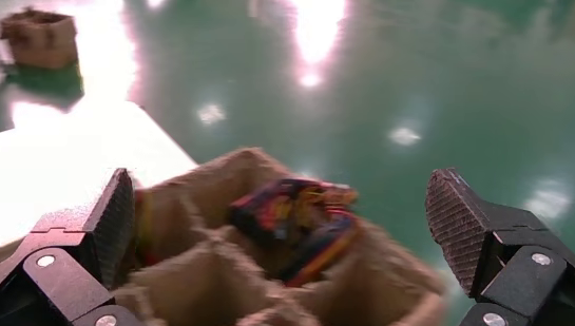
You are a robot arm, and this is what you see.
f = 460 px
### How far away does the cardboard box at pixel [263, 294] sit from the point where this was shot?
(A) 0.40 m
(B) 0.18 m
A

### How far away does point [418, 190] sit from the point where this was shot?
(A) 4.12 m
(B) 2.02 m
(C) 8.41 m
B

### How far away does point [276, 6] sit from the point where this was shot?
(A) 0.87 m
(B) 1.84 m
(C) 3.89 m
C

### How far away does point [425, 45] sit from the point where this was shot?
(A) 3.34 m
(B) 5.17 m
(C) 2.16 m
A

